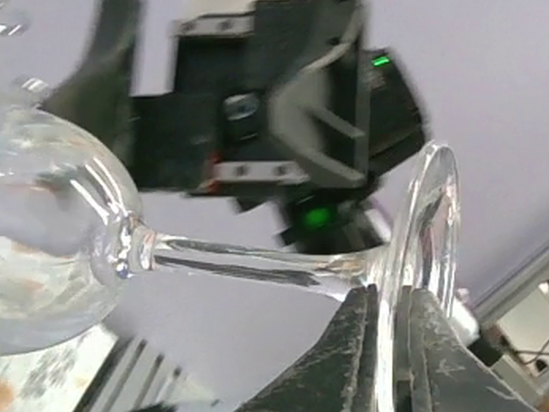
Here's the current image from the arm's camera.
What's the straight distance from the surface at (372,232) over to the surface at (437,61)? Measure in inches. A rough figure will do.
16

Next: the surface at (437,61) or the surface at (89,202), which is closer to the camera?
surface at (89,202)

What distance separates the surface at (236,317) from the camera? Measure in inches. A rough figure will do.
37

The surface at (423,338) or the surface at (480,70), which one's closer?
surface at (423,338)

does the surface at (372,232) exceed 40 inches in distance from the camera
No.

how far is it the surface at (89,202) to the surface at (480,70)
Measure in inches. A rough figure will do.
27

